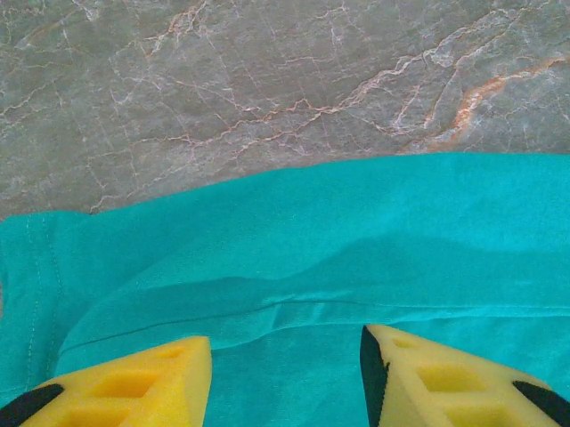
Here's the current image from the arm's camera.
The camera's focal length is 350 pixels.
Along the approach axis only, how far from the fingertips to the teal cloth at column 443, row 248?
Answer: 6.1 centimeters or so.
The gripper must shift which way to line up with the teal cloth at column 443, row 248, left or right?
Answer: Right, I think.
